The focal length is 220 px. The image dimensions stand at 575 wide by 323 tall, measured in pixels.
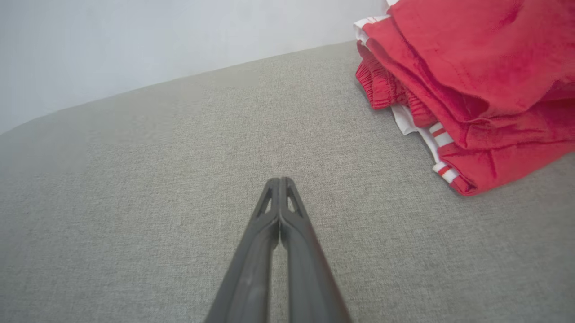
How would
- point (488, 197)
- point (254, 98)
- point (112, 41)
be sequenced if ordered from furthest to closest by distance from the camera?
point (112, 41) → point (254, 98) → point (488, 197)

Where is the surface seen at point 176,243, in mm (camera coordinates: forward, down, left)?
(153, 47, 79)

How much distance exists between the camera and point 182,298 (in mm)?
131

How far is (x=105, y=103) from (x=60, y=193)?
219mm

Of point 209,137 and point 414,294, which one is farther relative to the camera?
point 209,137

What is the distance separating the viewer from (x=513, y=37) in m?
0.133

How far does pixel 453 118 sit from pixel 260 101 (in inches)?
7.22

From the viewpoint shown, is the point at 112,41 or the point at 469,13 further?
the point at 112,41

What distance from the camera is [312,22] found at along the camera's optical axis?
493 millimetres

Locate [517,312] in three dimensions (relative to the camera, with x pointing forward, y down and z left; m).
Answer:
(0.098, 0.065, -0.110)

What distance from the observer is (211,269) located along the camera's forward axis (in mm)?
138

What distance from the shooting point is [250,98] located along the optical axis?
260mm

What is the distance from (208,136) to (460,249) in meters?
0.219

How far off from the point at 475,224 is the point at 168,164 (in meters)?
0.238

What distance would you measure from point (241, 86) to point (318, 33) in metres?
0.336

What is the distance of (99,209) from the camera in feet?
0.609

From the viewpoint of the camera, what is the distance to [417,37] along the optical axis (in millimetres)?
164

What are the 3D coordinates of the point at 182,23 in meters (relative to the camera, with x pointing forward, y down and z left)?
(0.486, -0.349, 0.240)

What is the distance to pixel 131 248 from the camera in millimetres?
158

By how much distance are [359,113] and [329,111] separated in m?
0.028

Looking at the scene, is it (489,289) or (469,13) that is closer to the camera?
(489,289)

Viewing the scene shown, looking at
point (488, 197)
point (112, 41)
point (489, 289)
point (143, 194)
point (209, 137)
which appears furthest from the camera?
point (112, 41)

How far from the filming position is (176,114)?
267 millimetres
